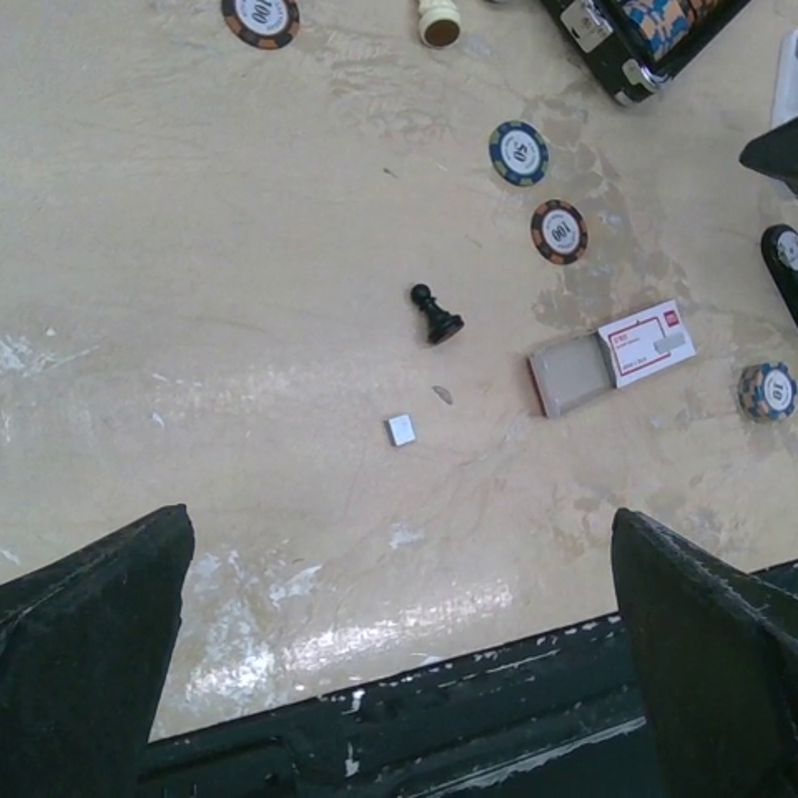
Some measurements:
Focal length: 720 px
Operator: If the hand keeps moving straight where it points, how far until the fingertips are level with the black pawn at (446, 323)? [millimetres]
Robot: It's 203 millimetres.
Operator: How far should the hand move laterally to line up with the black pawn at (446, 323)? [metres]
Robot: About 0.012 metres right, I think.
